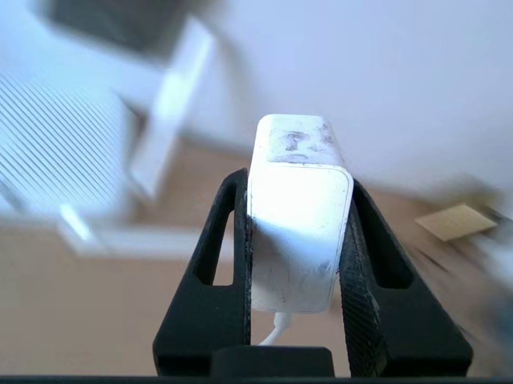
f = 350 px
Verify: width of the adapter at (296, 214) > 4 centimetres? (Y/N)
N.
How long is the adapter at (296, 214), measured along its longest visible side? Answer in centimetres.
I'd guess 7.0 centimetres.
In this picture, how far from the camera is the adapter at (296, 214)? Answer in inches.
The adapter at (296, 214) sits about 4.0 inches away.
